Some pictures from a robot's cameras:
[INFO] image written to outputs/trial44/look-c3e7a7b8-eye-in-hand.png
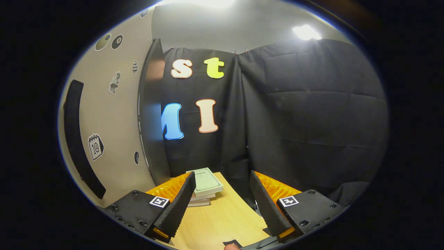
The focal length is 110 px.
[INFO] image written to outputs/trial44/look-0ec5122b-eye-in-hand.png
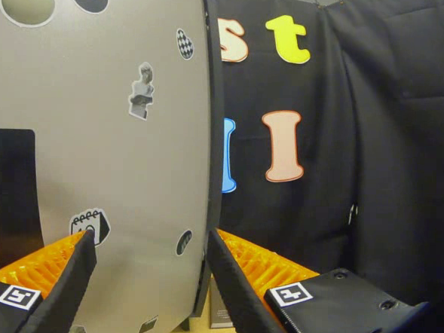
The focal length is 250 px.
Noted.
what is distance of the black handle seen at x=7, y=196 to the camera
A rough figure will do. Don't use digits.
nine centimetres
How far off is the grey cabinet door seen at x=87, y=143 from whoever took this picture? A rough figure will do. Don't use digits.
fourteen centimetres
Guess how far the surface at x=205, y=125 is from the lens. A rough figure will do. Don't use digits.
thirty-one centimetres
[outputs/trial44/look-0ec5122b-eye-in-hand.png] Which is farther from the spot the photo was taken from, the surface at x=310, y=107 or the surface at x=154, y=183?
the surface at x=310, y=107
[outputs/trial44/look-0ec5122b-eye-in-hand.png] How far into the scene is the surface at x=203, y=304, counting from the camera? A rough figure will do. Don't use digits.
forty centimetres
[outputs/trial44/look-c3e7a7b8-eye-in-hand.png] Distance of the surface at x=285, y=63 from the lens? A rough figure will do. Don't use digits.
fifty-six centimetres
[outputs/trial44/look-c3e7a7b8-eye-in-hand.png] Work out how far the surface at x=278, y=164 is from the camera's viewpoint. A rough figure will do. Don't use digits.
sixty-five centimetres
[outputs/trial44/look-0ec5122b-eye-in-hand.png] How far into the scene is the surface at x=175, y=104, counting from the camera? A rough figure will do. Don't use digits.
twenty-four centimetres
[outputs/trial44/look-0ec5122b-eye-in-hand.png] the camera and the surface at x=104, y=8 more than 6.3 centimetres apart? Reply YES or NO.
YES
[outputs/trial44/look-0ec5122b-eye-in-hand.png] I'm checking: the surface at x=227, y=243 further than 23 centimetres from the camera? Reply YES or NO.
NO
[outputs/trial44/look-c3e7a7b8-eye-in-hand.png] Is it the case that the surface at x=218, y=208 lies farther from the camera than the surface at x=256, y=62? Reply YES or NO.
NO
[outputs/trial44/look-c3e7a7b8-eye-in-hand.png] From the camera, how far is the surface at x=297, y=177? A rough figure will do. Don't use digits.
fifty-four centimetres
